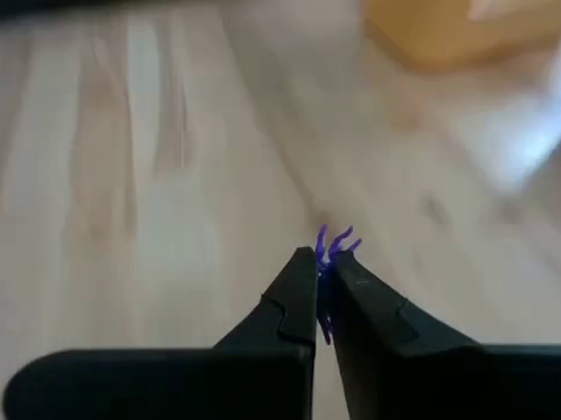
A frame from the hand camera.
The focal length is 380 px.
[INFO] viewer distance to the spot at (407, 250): 209 millimeters
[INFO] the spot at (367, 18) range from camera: 334 millimeters
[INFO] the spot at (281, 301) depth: 73 millimeters
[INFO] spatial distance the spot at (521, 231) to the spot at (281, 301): 197 millimeters
